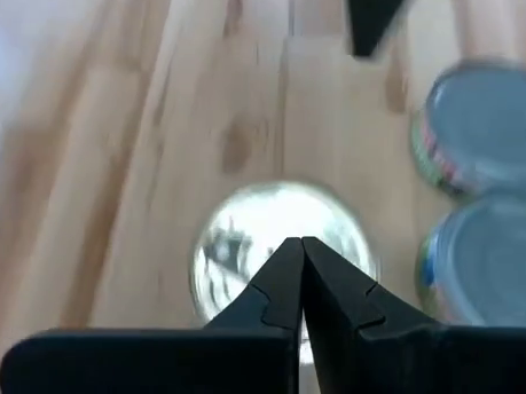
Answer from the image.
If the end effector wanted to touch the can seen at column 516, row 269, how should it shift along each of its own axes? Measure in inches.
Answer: right 4.1 / down 1.4 / forward 2.0
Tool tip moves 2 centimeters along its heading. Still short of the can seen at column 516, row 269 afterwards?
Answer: yes
